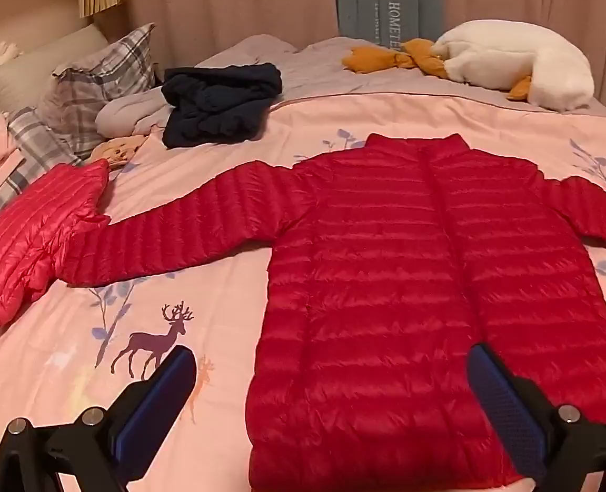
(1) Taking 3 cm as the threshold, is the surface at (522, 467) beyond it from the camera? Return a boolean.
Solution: True
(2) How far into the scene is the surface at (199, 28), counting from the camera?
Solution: Approximately 122.8 cm.
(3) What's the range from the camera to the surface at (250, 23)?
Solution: Approximately 121.6 cm.
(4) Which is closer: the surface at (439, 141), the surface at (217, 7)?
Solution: The surface at (439, 141).
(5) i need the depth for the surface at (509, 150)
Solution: Approximately 55.6 cm.
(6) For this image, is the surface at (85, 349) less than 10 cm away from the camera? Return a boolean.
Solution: False
